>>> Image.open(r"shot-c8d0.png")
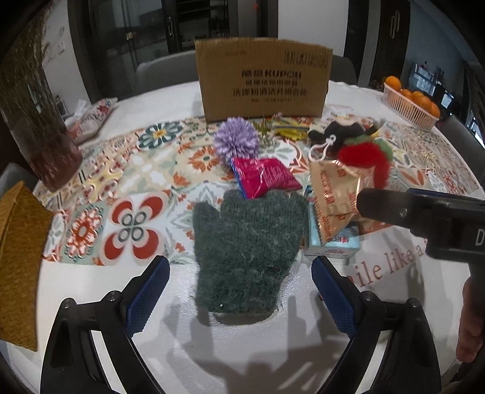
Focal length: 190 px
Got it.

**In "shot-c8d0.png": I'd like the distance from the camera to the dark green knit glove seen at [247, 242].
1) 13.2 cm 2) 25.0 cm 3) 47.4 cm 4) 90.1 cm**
1

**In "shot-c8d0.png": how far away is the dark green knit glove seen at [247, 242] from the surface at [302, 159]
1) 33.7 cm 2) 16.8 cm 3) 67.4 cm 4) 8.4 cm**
2

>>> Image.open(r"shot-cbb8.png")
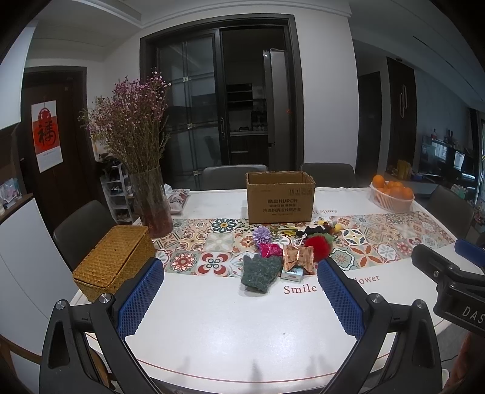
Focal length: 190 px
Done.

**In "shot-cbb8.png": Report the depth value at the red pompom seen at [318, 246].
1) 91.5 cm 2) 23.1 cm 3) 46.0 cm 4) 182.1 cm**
3

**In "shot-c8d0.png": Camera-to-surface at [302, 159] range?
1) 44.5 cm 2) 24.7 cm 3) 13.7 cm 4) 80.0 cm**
2

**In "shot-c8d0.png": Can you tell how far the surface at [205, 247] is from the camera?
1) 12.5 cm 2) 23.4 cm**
1

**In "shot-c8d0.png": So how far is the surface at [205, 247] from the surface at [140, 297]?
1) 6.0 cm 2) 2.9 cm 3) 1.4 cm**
1

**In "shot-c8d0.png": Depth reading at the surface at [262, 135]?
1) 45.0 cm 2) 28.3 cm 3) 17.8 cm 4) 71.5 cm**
2

